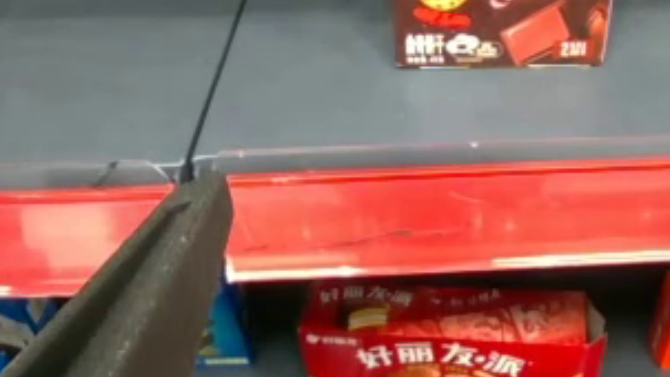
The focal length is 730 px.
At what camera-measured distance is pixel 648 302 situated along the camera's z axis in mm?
708

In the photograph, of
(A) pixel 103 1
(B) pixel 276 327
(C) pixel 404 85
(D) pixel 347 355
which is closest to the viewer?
(C) pixel 404 85

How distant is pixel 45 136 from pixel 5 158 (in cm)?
1.7

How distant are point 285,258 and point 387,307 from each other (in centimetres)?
34.3

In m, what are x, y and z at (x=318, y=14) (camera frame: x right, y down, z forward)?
(-0.007, -0.087, 0.375)

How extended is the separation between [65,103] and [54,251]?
0.069 m

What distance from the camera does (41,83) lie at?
347 millimetres

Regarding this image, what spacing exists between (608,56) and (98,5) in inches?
10.29

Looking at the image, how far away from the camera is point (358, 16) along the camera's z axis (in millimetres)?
369

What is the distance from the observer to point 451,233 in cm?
27.8

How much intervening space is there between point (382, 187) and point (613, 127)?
93 millimetres

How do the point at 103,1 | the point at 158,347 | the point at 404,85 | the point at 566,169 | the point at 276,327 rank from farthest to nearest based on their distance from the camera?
the point at 276,327 → the point at 103,1 → the point at 404,85 → the point at 566,169 → the point at 158,347

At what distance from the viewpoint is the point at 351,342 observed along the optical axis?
61.0 cm

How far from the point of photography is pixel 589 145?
0.869ft

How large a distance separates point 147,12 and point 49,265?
151 mm

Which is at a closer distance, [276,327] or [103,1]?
[103,1]

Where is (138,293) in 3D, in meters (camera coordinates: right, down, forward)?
(-0.025, 0.014, 0.100)

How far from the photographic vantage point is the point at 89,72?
0.352 metres

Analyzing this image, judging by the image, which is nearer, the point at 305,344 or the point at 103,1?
the point at 103,1

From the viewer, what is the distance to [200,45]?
1.186ft

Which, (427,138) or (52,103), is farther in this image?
(52,103)

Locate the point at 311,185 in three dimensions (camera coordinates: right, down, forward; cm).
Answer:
(-0.8, -0.1, 27.8)

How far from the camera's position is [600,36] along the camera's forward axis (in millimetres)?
299
